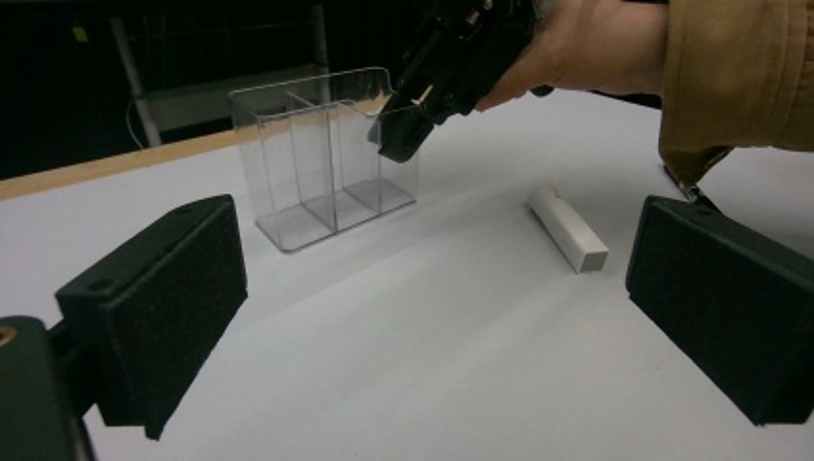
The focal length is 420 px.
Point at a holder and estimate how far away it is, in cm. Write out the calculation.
Location: (323, 181)
Opposite edges: (312, 80), (345, 228)
Size in the image = sqrt((345 - 312)^2 + (228 - 80)^2) = 152 px
Physical size: about 11.6 cm
Depth = focal length * physical size / size in the image = 420 * 11.6 / 152 = 32.1 cm
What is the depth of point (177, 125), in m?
1.739
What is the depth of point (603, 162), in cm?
44.3
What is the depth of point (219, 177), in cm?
40.2
